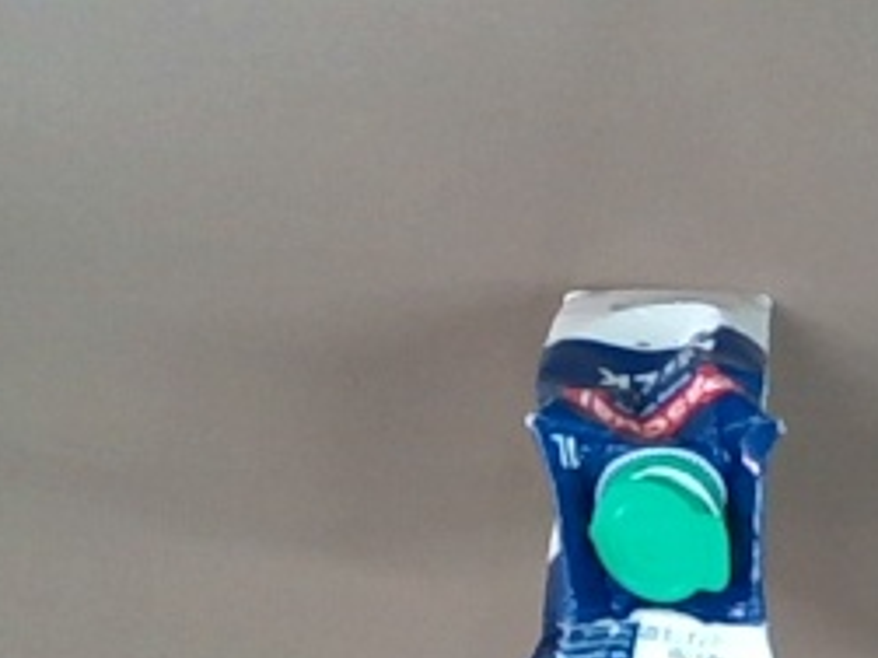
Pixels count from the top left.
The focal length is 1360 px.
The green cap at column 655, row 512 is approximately 3 cm in width.
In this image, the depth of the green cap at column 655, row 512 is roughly 31 cm.
